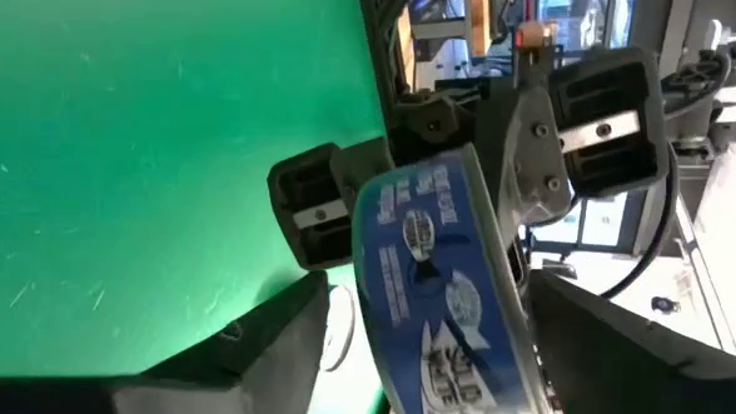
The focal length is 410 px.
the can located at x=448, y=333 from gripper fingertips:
2.3 centimeters
